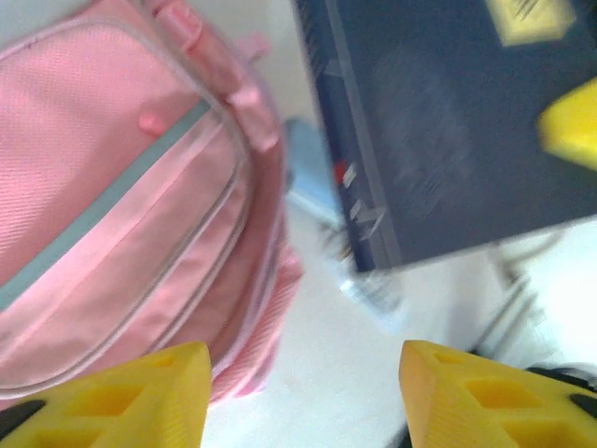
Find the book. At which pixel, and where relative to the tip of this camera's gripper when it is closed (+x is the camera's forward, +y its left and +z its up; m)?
(448, 122), offset (0.037, -0.052, 0.071)

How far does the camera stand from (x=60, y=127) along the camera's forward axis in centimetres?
21.2

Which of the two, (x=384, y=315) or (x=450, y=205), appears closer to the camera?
(x=450, y=205)

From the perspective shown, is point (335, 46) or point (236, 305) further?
point (236, 305)

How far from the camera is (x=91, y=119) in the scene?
0.223 m

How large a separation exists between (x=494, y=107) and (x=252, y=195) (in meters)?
0.186

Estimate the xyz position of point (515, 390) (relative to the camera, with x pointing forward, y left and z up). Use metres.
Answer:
(0.069, -0.041, -0.032)

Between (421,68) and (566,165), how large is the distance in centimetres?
6.7

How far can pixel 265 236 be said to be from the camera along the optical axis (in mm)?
277

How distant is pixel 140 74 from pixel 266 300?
17.7 cm

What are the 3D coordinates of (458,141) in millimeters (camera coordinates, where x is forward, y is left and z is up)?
(130, -57, 29)

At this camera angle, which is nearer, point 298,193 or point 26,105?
point 26,105

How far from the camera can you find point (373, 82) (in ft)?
0.414

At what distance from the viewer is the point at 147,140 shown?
23.7 centimetres

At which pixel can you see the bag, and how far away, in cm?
[113,187], 21.5 cm

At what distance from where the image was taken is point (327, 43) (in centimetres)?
12.4

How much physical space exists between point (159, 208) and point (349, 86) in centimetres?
15.1

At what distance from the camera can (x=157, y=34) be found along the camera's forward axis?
27.1 centimetres

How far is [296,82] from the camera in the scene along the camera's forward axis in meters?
0.438
